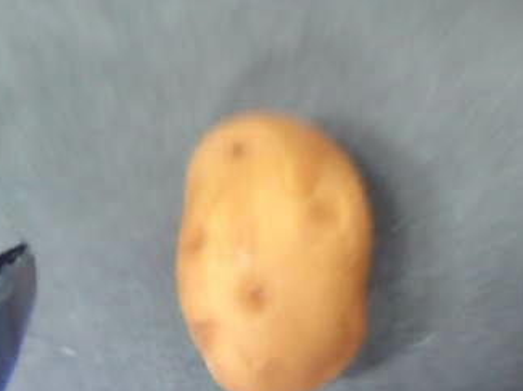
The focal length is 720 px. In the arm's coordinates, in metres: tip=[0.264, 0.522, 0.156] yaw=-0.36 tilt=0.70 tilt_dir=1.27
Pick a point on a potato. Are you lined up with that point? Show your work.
Potato: pixel (274, 253)
Going straight down, the gripper lands at: (307, 302)
Gap right in the picture: about -0.009 m
Gap up in the picture: about 0.014 m
Picture right, in the arm's axes = (cos(yaw), sin(yaw)) = (cos(-0.36), sin(-0.36)) = (0.936, -0.352)
Picture up, in the arm's axes = (-sin(yaw), cos(yaw)) = (0.352, 0.936)
Move = gap right * picture right + gap up * picture up = -0.009 * (0.936, -0.352) + 0.014 * (0.352, 0.936) = (-0.003, 0.016) m
Goal = tip + move = (0.264, 0.522) + (-0.003, 0.016) = (0.261, 0.538) m
Length of the move = sqrt((-0.003)^2 + 0.016^2) = 0.016 m
Lined up (within 0.02 m)? 0.016 < 0.02, so yes
